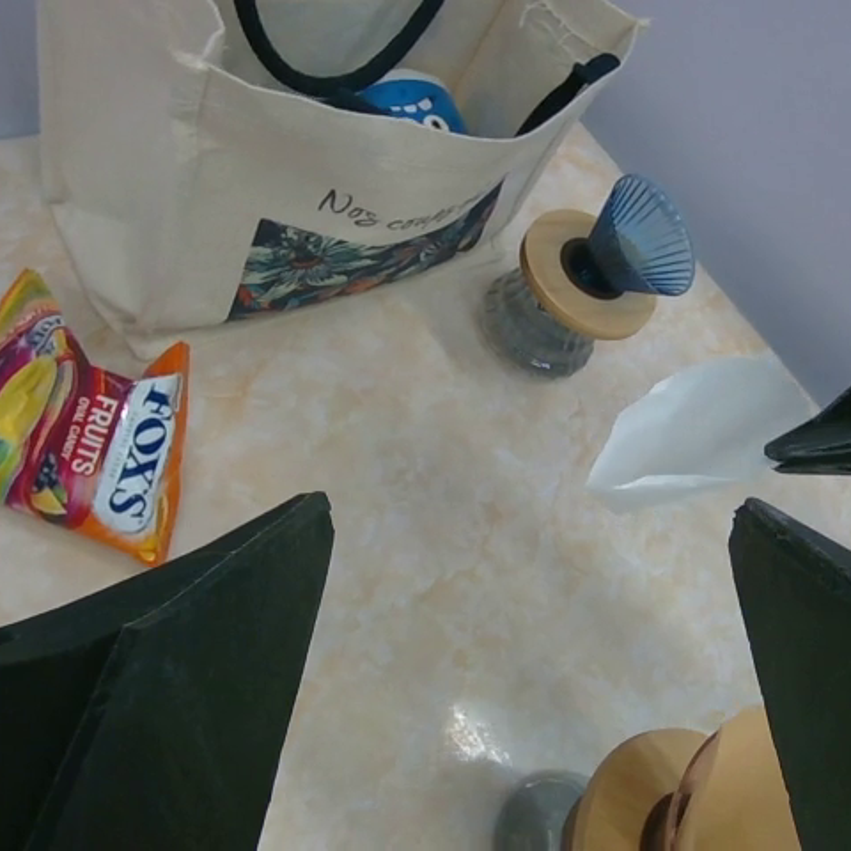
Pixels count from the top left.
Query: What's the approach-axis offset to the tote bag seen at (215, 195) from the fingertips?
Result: The forward distance from the fingertips along the approach axis to the tote bag seen at (215, 195) is 24.0cm.
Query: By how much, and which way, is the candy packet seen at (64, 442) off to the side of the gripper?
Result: Compared with the fingertips, the candy packet seen at (64, 442) sits off to the side by 24.9cm to the left.
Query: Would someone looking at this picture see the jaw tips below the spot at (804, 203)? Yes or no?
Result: Yes.
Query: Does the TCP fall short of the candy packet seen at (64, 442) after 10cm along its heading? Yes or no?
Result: Yes.
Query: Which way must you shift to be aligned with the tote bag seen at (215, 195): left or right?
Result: To grasp the tote bag seen at (215, 195), the jaws have to slide left.
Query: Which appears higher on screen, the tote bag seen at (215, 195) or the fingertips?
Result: In the photo, the tote bag seen at (215, 195) appears higher than the fingertips.
